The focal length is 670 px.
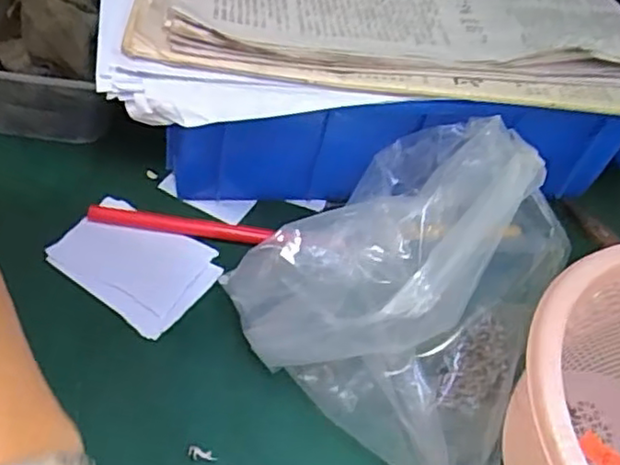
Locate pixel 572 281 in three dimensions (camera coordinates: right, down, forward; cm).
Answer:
(10.0, 1.9, 26.4)

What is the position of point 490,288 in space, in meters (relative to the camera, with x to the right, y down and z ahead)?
(0.099, 0.030, 0.379)

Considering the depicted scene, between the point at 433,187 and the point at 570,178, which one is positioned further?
the point at 570,178

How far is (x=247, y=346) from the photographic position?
326mm

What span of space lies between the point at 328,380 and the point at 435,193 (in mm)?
102

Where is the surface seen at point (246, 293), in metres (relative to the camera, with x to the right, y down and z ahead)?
(-0.030, 0.029, 0.313)

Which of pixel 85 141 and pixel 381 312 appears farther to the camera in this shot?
pixel 85 141

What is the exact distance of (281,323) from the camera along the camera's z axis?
0.983 ft

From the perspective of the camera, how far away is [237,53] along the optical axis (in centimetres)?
32.8

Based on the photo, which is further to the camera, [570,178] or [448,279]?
[570,178]

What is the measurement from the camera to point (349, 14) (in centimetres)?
37.6

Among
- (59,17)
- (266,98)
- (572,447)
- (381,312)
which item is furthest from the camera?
(59,17)

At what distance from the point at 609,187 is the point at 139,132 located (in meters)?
0.350

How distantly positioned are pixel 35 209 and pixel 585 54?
32.6 centimetres

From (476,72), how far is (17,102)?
0.267 metres

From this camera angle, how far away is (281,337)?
30.4 centimetres

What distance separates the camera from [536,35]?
1.266ft

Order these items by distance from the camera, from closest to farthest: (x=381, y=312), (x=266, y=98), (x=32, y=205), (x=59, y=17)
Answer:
(x=381, y=312) < (x=266, y=98) < (x=59, y=17) < (x=32, y=205)

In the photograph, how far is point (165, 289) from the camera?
1.133 ft

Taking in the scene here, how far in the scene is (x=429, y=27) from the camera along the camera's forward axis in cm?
37.4

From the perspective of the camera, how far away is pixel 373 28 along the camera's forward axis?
0.366 metres

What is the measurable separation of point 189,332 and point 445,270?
0.132 meters

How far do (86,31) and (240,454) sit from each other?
0.800ft
